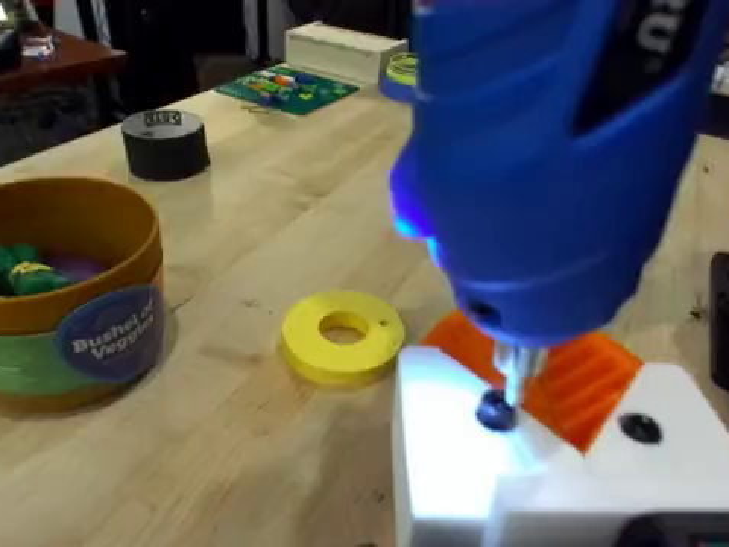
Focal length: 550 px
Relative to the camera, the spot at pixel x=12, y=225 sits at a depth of 378 millimeters.
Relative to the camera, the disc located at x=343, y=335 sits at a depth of 414 millimeters.
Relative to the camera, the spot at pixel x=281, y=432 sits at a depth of 340 millimeters.
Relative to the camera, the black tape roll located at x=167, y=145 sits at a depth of 575 millimeters.
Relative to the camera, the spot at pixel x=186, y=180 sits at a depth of 599 millimeters.
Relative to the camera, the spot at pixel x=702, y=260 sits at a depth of 538 millimeters.
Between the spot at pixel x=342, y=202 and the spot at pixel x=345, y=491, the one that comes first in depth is the spot at pixel x=345, y=491.
